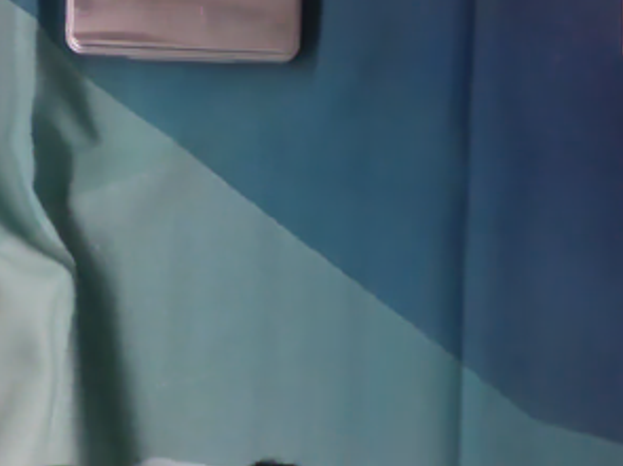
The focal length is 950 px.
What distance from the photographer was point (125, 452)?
418 mm

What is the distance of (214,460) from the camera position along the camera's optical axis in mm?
425

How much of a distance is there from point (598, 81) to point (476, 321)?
0.125 metres

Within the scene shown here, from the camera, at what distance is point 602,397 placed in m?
0.454

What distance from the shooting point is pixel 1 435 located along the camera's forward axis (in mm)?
403

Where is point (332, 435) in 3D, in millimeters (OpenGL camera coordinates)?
(9, -91, -434)

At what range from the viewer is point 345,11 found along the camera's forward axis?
444mm

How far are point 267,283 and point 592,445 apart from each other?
0.162 meters

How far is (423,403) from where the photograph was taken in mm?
441

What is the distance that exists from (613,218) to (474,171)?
0.067 m

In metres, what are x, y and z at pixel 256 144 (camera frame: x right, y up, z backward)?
(-0.025, 0.040, -0.435)

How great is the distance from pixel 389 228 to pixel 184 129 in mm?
104

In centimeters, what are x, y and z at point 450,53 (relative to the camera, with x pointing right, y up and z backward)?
(6.3, 8.3, -45.2)

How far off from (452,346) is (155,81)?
181mm

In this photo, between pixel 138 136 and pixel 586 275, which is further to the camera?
pixel 586 275

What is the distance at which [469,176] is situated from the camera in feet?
1.476

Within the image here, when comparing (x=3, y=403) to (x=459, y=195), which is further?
(x=459, y=195)

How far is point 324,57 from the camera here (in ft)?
1.448

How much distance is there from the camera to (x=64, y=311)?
40.7 centimetres

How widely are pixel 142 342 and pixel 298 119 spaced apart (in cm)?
12.4
